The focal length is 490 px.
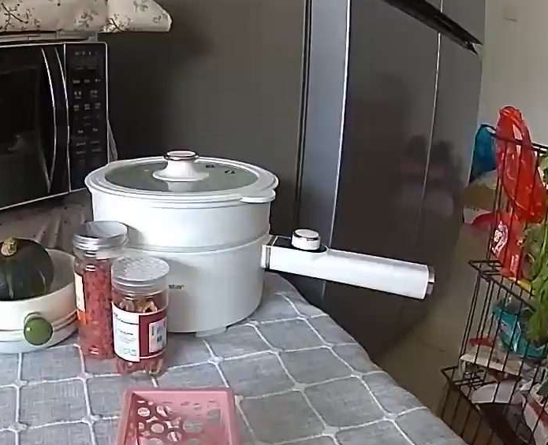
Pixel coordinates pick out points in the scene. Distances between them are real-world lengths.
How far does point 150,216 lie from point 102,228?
0.053m

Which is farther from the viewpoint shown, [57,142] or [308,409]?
[57,142]

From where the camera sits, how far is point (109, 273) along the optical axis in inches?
19.00

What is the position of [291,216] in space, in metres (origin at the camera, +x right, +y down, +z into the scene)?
(0.028, -0.010, 0.797)

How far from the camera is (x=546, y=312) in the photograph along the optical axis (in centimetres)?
45.5

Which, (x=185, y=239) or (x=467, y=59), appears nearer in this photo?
(x=185, y=239)

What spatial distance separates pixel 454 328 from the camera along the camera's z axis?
134.7 cm

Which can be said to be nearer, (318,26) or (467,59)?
(318,26)

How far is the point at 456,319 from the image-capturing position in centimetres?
142.1

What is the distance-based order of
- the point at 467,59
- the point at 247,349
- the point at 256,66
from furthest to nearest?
the point at 467,59 > the point at 256,66 > the point at 247,349

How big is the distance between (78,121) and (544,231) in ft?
2.140

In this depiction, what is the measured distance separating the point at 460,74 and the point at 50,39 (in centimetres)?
94.5

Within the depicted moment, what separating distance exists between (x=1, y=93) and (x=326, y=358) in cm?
56.4

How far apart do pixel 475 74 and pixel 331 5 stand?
751mm

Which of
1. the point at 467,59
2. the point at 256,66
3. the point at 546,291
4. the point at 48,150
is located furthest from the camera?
the point at 467,59

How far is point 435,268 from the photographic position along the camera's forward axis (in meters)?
1.309

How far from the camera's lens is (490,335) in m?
0.680

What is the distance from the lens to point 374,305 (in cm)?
99.2

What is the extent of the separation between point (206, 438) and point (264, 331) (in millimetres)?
289

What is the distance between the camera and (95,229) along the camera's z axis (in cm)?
49.4

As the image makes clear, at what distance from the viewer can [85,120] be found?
71.6 cm

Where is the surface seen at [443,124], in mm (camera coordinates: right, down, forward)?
(401, -245, 1089)

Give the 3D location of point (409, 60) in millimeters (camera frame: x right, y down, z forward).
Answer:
(262, -314, 866)
